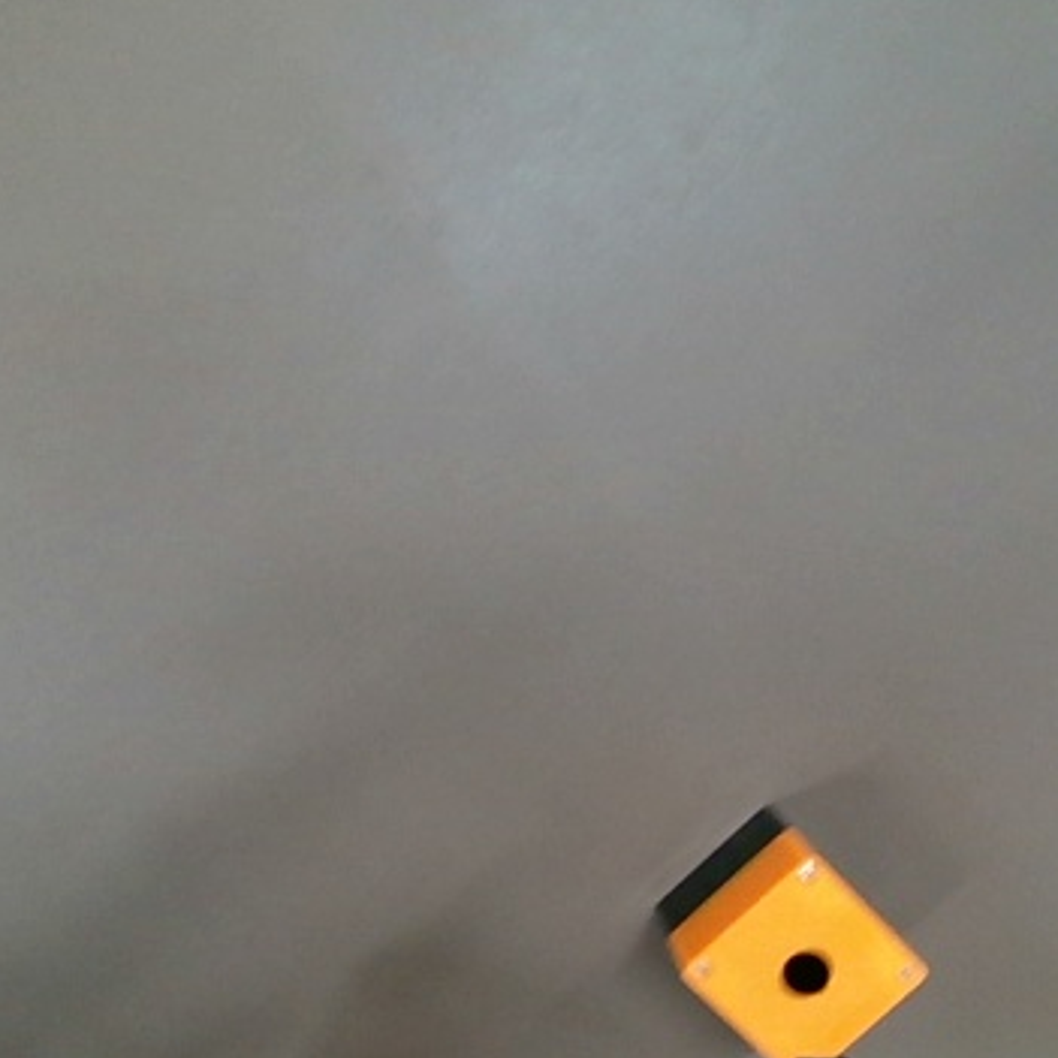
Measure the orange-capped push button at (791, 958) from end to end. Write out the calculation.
Real span ~ 9.6 cm
Endpoints: (703, 866), (864, 1033)
Span in the image = sqrt((864 - 703)**2 + (1033 - 866)**2) = 232 px
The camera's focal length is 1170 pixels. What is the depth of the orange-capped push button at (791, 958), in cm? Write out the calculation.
Depth = focal length * real span / span in the image = 1170 * 9.6 / 232 = 48.4 cm
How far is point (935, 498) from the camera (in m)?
0.500
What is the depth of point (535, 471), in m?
0.485
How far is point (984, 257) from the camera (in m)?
0.478
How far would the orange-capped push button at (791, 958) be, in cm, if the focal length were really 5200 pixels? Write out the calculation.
Depth = focal length * real span / span in the image = 5200 * 9.6 / 232 = 215.2 cm
